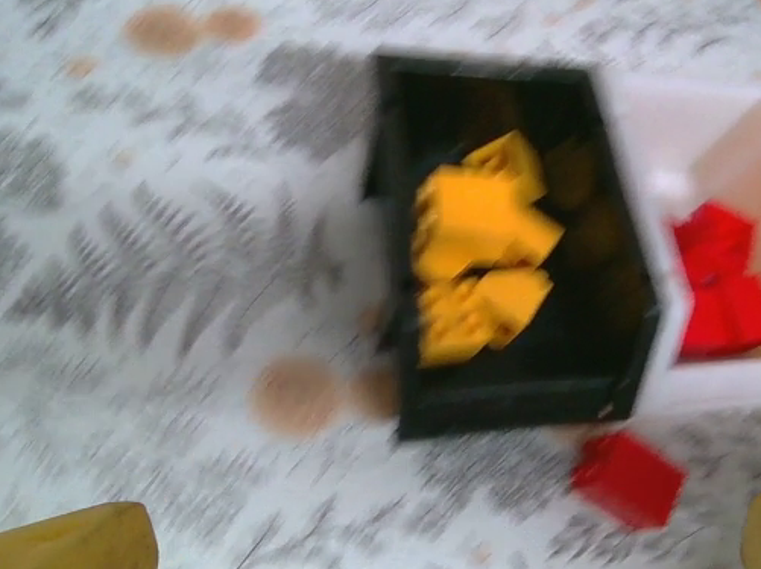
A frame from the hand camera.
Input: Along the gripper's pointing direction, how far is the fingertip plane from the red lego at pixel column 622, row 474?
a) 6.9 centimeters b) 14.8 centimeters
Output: b)
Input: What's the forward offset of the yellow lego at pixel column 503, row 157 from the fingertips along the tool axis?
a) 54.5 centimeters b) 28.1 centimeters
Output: b)
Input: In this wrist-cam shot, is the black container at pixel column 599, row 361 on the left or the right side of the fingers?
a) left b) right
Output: b)
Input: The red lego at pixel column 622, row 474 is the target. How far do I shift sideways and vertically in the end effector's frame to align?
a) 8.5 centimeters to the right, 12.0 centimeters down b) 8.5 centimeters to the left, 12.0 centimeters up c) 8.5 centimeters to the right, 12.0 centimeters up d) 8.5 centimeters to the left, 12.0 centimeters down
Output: a)
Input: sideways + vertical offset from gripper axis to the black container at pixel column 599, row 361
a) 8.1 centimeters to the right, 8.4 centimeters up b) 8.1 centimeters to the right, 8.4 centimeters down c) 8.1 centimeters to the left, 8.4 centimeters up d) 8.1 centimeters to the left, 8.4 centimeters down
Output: b)
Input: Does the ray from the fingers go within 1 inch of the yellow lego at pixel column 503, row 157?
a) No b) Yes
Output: a)
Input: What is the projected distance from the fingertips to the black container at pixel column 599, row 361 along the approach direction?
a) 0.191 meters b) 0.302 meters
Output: a)
